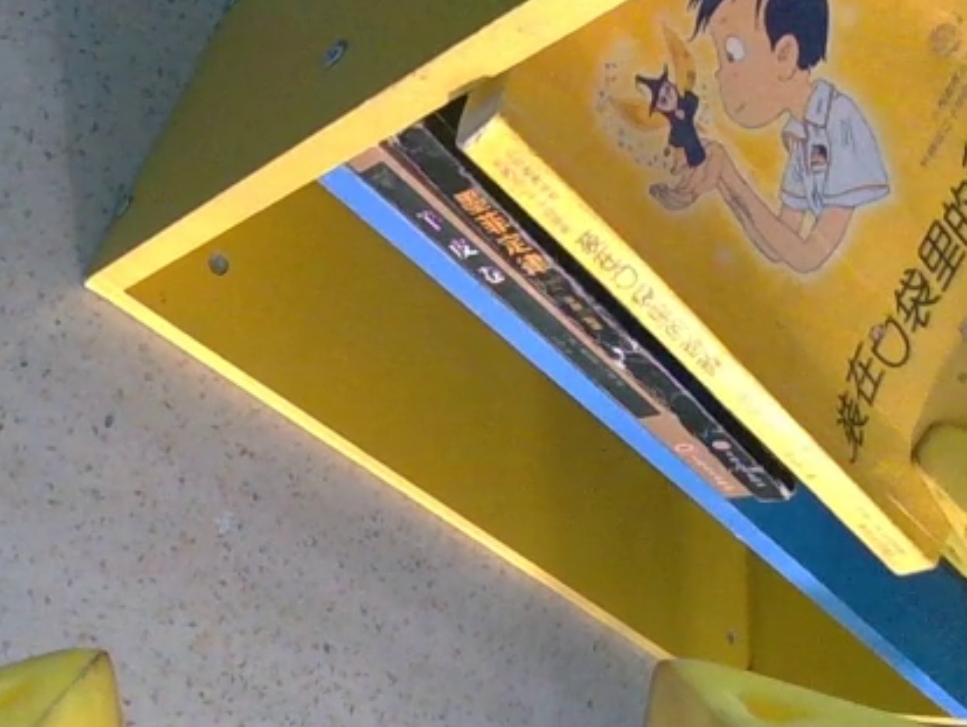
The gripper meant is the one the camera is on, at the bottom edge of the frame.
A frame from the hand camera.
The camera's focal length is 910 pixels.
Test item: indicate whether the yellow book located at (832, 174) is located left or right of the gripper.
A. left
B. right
B

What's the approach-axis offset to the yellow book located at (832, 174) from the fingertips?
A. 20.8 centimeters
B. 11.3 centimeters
A

